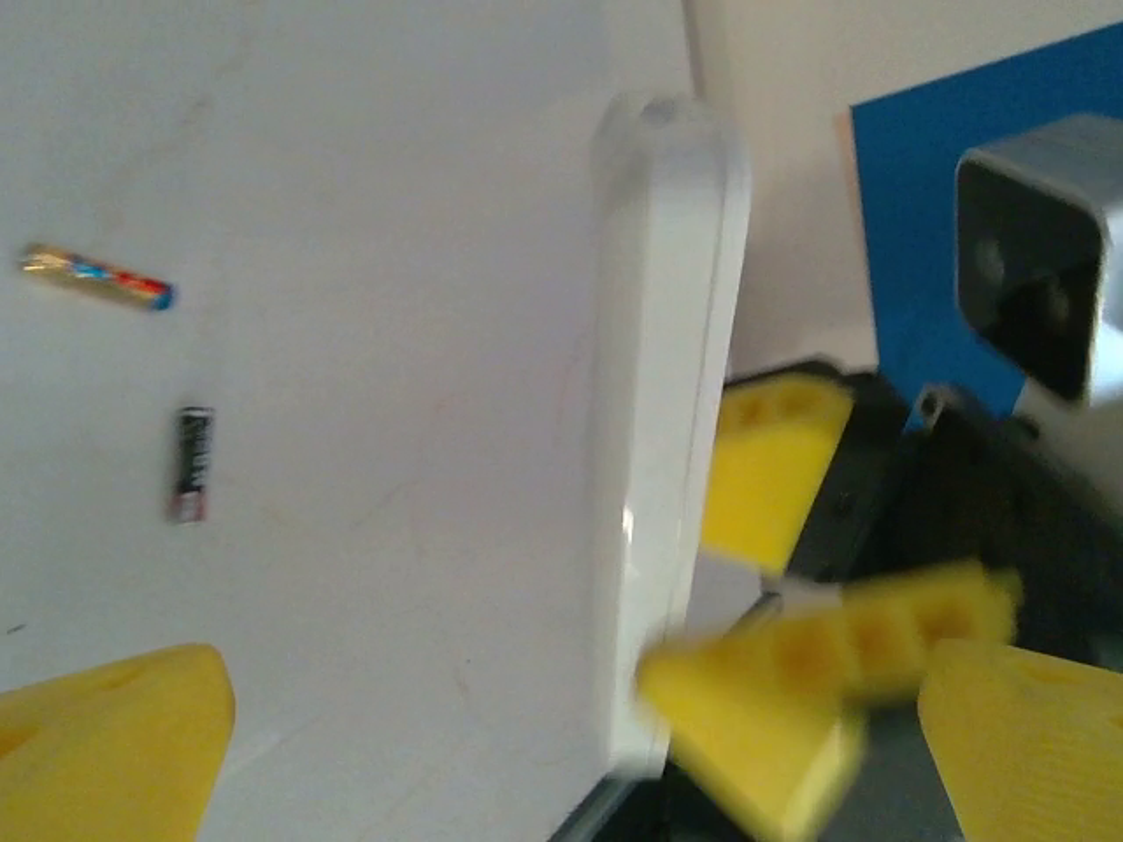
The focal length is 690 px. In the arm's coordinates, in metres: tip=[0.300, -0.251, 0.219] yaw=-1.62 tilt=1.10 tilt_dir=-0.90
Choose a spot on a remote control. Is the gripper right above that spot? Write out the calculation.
Remote control: pixel (665, 437)
Going straight down, the gripper lands at: (20, 611)
Offset right in the picture: about 0.004 m
Offset up in the picture: about 0.032 m
Picture right, in the arm's axes = (cos(yaw), sin(yaw)) = (cos(-1.62), sin(-1.62)) = (-0.049, -0.999)
Picture up, in the arm's axes = (-sin(yaw), cos(yaw)) = (0.999, -0.049)
Move = offset right * picture right + offset up * picture up = 0.004 * (-0.049, -0.999) + 0.032 * (0.999, -0.049) = (0.032, -0.006) m
Target = tip + move = (0.300, -0.251) + (0.032, -0.006) = (0.332, -0.257) m
Distance to move = sqrt(0.032^2 + (-0.006)^2) = 0.033 m
Lined up (within 0.02 m)? 0.033 >= 0.02, so no
